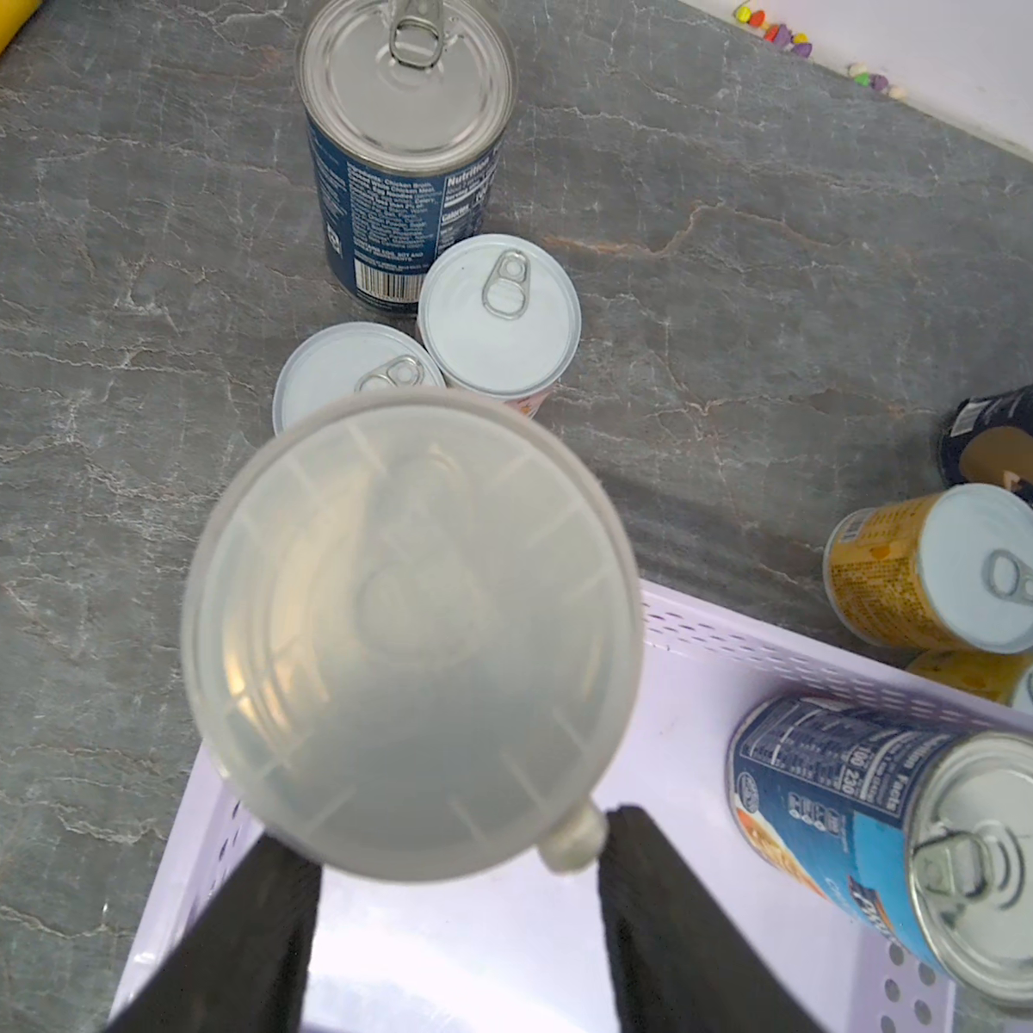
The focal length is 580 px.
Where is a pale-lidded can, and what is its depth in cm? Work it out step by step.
Pixel: (956, 833)
Edge pixels: (876, 927), (1000, 731)
Apparent span = √((1000 - 876)² + (927 - 731)²) = 232 px
Physical span ≈ 8.0 cm
Depth = focal length × physical span / apparent span = 580 × 8.0 / 232 = 20.0 cm
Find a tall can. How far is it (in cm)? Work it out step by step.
Pixel: (405, 66)
Edge pixels: (313, 156), (497, 156)
Apparent span = 497 - 313 = 184 px
Physical span ≈ 7.3 cm
Depth = focal length × physical span / apparent span = 580 × 7.3 / 184 = 23.0 cm
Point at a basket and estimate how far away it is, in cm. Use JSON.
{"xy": [480, 952], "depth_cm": 27.7}
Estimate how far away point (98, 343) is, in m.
0.30
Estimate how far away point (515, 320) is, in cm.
26.5
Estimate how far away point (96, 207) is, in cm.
31.4
